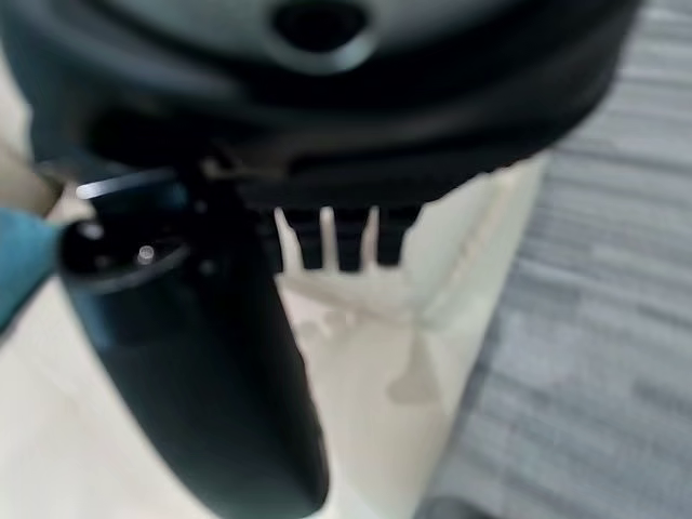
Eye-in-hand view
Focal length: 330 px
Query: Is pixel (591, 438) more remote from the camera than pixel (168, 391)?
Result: yep
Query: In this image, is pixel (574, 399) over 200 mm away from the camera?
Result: yep
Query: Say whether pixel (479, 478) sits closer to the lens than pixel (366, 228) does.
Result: nope
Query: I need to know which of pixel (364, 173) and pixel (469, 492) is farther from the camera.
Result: pixel (469, 492)
